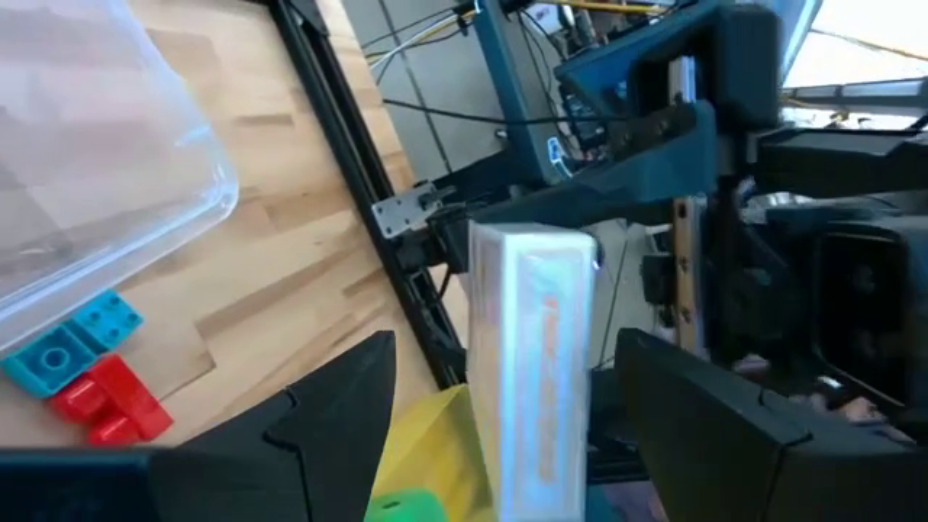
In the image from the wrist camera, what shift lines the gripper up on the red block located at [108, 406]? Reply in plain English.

0.247 m to the left and 0.136 m down in the gripper frame.

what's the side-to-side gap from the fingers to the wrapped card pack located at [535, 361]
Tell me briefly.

Best guess: 0.005 m to the right.

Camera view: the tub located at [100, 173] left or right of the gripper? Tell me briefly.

Left, no doubt.

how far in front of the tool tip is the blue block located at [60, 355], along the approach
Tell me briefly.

0.159 m or so.

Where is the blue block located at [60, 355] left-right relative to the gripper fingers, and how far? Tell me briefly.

From here, 0.269 m to the left.

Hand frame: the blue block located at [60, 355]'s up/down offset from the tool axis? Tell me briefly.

Jog 0.099 m down.

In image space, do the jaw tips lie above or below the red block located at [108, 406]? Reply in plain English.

In the image, the jaw tips are above the red block located at [108, 406].

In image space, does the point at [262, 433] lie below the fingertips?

Yes.

